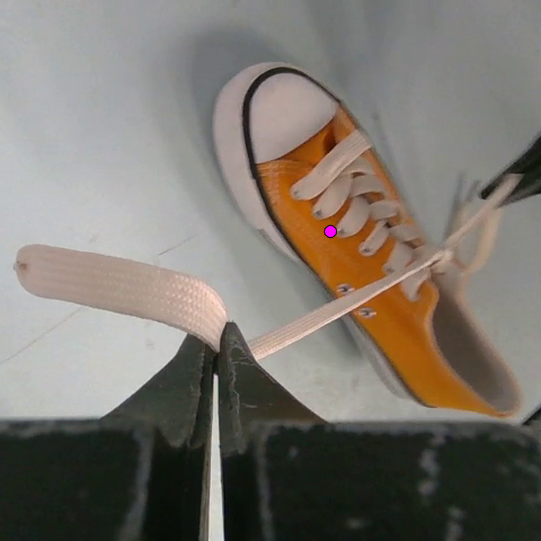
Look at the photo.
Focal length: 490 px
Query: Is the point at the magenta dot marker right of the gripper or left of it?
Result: That's right.
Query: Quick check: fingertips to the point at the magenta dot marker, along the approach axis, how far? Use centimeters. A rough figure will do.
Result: About 11 cm.
